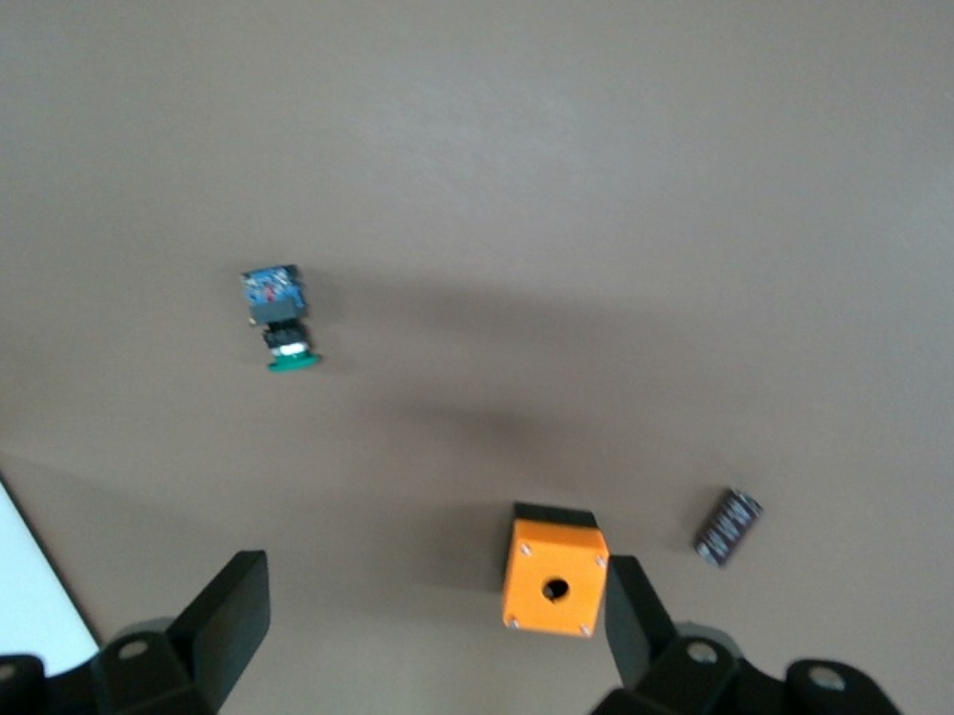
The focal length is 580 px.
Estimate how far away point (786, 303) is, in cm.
45.4
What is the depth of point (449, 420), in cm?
47.9
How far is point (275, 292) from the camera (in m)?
0.426
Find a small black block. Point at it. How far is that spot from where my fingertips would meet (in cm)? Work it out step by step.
Where the fingertips would meet: pixel (442, 569), depth ~ 16.4 cm
Small black block: pixel (728, 526), depth ~ 47.9 cm
Forward = object depth - fingertip depth = 47.9 - 16.4 = 31.5 cm
Right of the fingertips ~ 21.7 cm
Down from the fingertips ~ 8.0 cm
Total distance = sqrt(forward**2 + right**2 + down**2) = sqrt(31.5**2 + 21.7**2 + 8.0**2) = 39.1 cm
